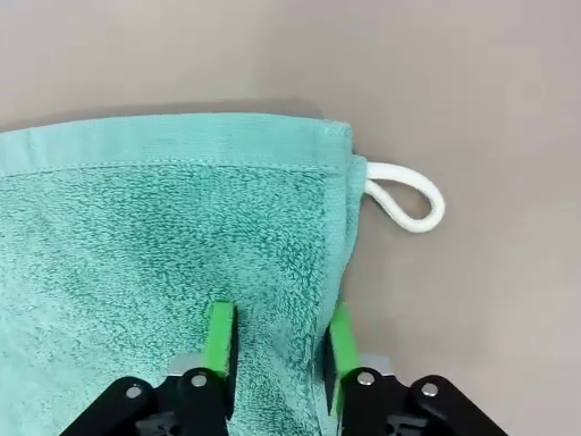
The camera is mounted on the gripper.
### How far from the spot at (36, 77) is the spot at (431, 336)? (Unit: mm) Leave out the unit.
188

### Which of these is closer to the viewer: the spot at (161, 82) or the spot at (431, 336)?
spot at (161, 82)

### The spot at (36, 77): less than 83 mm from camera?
no

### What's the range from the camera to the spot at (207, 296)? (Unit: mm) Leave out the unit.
146

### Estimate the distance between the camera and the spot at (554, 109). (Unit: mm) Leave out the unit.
129

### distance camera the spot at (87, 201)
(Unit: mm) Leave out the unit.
138

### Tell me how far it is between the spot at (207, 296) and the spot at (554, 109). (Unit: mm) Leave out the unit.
149

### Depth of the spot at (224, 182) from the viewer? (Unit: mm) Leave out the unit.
134

